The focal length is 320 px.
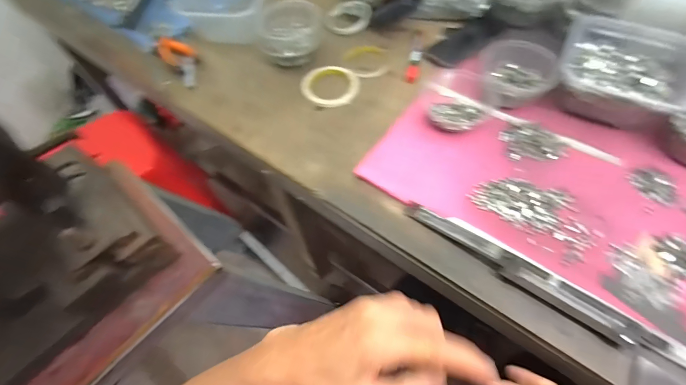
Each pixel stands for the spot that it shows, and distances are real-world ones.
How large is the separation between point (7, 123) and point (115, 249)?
98.6 cm

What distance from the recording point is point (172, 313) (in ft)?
1.519

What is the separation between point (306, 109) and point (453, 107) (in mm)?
245

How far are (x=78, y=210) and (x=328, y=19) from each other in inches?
22.33

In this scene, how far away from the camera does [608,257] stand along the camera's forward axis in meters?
0.401

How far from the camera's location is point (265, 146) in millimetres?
514

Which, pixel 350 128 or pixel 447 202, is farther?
pixel 350 128

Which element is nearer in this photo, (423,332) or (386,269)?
(423,332)

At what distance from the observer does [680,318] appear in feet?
1.197

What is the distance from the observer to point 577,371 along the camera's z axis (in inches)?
14.20

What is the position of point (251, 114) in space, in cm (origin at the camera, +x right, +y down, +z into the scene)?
(-15.9, -13.6, 55.7)

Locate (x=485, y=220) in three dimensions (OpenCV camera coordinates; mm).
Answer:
(193, 38, 436)

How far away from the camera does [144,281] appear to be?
17.83 inches

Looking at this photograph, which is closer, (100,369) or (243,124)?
(100,369)

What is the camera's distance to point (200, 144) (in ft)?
4.356

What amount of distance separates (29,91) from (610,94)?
152.6cm

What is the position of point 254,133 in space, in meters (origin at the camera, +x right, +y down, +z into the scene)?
(-0.146, -0.098, 0.532)

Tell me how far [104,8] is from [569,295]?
104.5 cm

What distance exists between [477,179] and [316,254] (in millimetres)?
669

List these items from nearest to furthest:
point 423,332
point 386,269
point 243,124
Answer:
point 423,332 → point 243,124 → point 386,269

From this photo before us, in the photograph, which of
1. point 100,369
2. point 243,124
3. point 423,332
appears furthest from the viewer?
point 243,124

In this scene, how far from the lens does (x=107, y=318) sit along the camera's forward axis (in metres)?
0.436

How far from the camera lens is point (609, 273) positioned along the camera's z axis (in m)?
0.395
